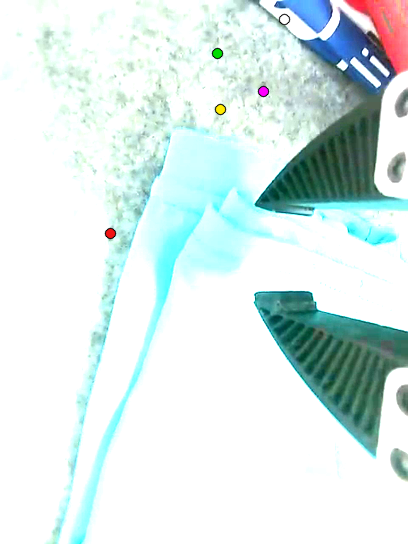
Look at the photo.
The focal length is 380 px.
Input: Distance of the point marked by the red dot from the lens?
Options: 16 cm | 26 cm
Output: 16 cm
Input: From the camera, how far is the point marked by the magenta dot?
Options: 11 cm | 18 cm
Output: 18 cm
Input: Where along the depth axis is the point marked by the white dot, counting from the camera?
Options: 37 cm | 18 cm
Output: 18 cm
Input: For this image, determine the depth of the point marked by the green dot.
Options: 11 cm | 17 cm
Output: 17 cm
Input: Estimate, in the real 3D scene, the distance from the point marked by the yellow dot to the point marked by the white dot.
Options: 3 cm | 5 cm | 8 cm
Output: 5 cm
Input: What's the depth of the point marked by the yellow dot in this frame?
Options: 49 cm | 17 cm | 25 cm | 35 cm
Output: 17 cm
